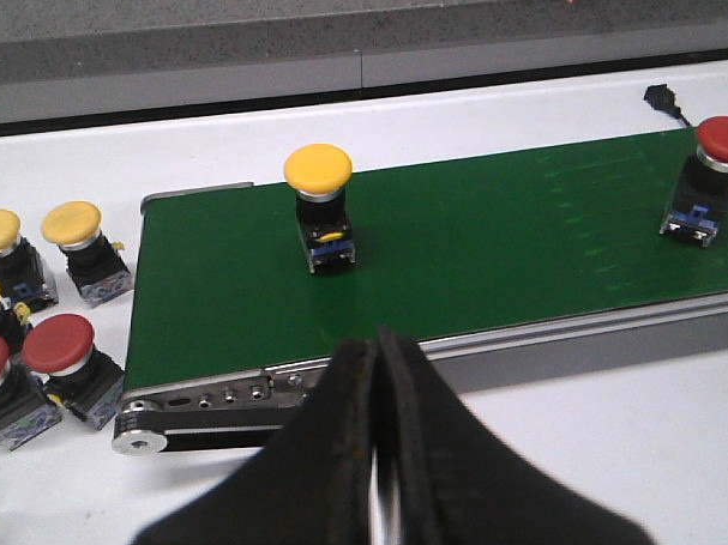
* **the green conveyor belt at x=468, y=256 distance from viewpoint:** 38cm
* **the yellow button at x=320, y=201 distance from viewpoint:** 33cm
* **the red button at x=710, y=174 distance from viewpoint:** 35cm
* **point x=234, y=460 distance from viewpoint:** 38cm
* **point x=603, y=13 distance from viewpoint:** 57cm
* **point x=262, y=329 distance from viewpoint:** 35cm
